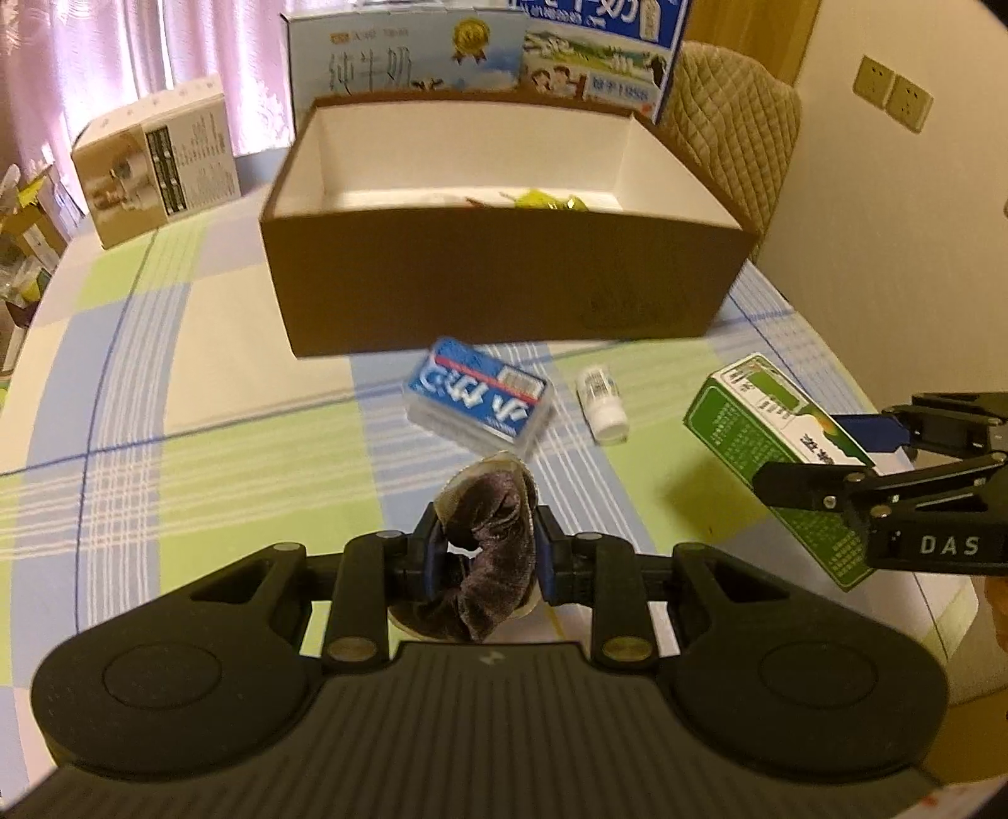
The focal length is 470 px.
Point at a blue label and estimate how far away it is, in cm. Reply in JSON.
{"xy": [491, 394], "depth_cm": 28.3}
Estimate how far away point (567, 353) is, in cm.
35.3
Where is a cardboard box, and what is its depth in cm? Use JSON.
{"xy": [379, 254], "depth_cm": 26.3}
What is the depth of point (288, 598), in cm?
7.7
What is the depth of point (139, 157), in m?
0.331
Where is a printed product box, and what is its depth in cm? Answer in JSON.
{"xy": [747, 413], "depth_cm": 17.4}
